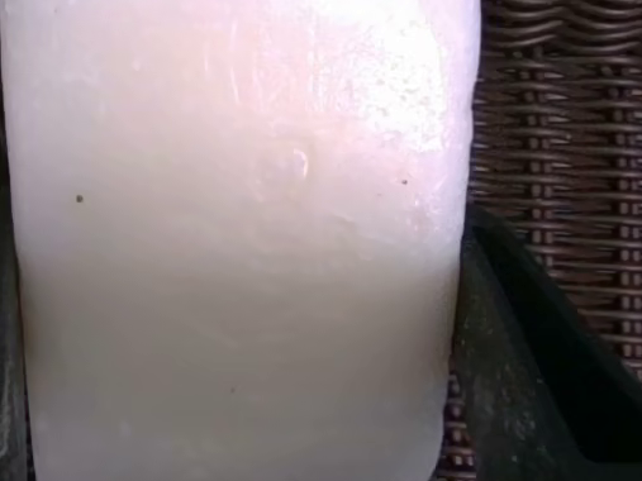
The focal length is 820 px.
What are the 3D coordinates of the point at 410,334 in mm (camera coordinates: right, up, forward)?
(12, -13, 121)

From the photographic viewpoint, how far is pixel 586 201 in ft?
0.72

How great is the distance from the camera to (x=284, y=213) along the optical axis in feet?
0.37

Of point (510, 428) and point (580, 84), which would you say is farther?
point (580, 84)

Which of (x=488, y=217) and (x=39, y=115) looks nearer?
(x=39, y=115)

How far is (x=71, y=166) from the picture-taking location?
0.11 m

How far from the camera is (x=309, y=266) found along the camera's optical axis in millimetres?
115

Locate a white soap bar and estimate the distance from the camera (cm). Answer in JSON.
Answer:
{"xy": [236, 232], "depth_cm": 11.2}

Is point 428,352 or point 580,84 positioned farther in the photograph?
point 580,84

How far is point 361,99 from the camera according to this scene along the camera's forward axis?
11.2cm

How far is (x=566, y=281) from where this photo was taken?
0.714 ft

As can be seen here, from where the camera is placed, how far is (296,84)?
109 mm

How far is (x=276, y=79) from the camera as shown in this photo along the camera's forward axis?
10.9 centimetres

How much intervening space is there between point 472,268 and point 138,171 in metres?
0.05

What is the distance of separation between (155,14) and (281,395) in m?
0.06

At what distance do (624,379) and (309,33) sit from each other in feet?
0.18

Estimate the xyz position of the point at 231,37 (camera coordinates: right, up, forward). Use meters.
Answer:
(-0.012, 0.026, 0.106)

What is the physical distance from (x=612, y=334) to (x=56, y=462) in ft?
0.49
